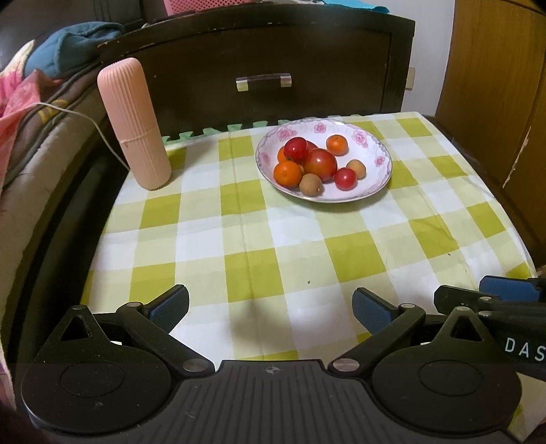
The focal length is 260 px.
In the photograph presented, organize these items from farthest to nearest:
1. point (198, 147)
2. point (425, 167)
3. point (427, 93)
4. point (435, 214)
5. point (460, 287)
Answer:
point (427, 93)
point (198, 147)
point (425, 167)
point (435, 214)
point (460, 287)

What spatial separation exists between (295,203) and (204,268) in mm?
137

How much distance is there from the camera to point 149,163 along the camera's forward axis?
30.9cm

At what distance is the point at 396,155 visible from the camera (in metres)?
0.367

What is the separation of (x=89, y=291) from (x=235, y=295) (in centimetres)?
18.3

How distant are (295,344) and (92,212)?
1.082 ft

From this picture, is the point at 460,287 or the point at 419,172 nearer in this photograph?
the point at 460,287

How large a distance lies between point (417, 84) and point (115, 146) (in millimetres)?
1001

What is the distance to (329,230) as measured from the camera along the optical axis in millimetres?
291

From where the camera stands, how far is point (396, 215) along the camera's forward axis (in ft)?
0.971

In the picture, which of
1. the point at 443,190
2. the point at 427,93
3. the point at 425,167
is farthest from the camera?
the point at 427,93

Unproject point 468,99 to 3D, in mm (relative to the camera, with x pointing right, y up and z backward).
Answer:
(695, 467, -611)

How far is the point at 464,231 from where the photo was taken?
271 mm

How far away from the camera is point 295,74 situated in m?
0.375

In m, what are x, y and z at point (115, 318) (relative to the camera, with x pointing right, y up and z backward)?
(-0.061, -0.034, -0.082)

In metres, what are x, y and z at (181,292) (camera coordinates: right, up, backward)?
(-0.052, -0.035, -0.136)

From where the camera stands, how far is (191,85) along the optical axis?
0.369 meters

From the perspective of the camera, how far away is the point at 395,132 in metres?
0.401

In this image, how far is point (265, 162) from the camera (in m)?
0.334

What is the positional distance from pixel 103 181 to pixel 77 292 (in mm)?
200

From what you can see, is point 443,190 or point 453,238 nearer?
point 453,238

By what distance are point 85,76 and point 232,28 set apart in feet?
0.855

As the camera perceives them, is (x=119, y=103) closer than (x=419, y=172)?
Yes
